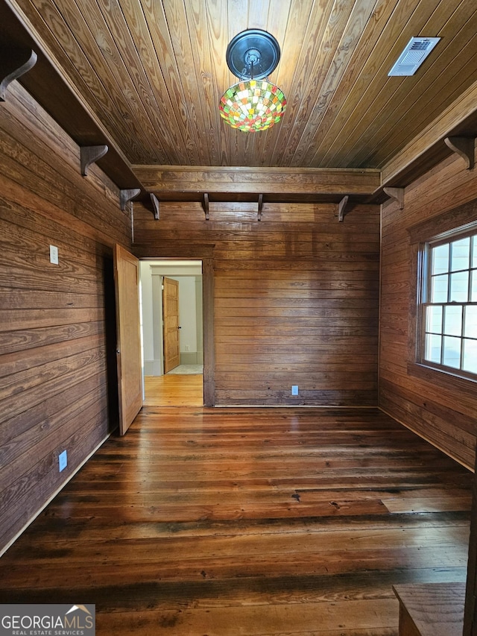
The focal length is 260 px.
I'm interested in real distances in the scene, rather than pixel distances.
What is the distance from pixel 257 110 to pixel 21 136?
1444 mm

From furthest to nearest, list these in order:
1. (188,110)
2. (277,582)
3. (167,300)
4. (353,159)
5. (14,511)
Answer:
(167,300)
(353,159)
(188,110)
(14,511)
(277,582)

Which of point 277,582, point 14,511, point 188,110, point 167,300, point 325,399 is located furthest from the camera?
point 167,300

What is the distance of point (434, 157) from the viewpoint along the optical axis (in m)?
2.28

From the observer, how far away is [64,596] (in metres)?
1.17

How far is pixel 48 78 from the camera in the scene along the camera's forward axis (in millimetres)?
1482

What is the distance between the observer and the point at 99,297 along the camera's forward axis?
8.21 ft

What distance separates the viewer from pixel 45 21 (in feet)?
4.74

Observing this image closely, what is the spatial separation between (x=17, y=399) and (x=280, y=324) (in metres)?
2.59

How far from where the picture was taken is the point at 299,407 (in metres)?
3.33

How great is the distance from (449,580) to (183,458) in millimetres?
1767

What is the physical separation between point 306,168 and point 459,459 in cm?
318

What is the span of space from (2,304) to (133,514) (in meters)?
1.45

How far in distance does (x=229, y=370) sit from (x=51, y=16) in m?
3.13

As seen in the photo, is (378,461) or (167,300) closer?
(378,461)

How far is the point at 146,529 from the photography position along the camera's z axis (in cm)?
153

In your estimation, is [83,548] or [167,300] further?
[167,300]

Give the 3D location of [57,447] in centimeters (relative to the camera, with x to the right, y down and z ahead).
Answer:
(-127, 91, 184)

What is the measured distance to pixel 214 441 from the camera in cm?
250

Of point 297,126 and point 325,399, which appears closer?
point 297,126

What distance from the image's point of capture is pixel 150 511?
5.46 feet

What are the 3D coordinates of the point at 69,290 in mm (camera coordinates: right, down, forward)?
(-1289, -211, 2006)

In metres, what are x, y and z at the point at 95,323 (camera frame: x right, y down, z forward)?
(-1.32, 0.06, 2.43)
